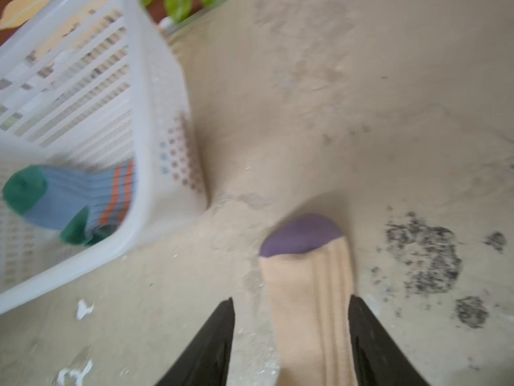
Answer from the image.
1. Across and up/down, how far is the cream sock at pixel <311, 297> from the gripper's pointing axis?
Go 1.9 centimetres to the right and 7.6 centimetres down.
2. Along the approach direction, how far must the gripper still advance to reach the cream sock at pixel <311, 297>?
Estimated 6.8 centimetres.
